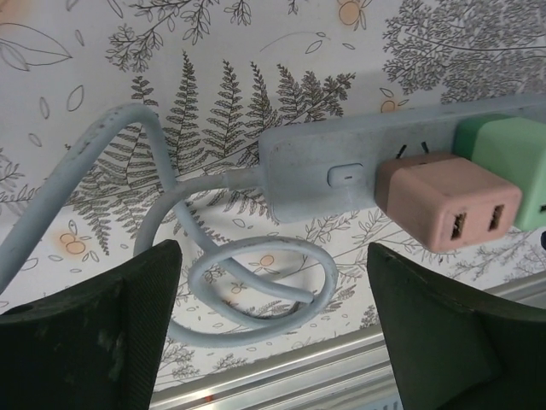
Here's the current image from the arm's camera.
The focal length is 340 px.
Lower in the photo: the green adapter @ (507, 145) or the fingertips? the fingertips
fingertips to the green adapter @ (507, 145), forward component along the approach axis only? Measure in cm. 2.8cm
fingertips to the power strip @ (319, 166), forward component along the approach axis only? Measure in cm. 3.3cm
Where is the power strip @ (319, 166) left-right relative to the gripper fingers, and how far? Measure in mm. right 22mm
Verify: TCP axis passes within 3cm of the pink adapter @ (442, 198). no
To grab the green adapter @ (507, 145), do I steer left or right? right
